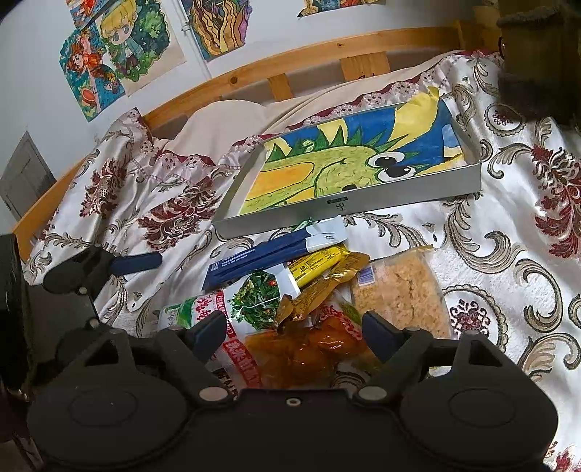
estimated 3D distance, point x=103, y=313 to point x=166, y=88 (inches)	27.0
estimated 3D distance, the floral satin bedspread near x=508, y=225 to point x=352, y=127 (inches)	12.7
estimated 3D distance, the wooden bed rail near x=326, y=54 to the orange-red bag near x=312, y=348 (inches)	24.7
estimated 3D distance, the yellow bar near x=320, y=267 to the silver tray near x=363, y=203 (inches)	3.6
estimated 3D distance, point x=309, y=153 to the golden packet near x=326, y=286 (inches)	12.6
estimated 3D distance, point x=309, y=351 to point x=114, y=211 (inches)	21.2
